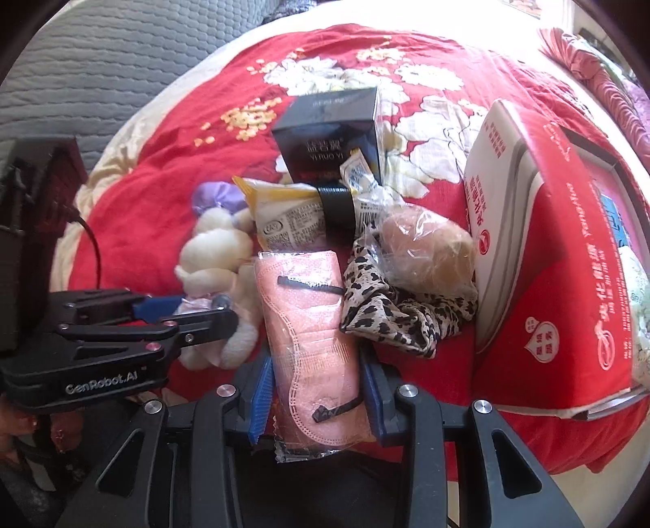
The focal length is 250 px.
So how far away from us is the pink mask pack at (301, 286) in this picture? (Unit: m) 0.112 m.
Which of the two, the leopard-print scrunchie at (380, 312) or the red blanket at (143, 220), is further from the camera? The red blanket.
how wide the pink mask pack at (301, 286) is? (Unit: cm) 3.5 cm.
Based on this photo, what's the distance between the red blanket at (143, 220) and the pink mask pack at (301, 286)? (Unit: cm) 23.8 cm.
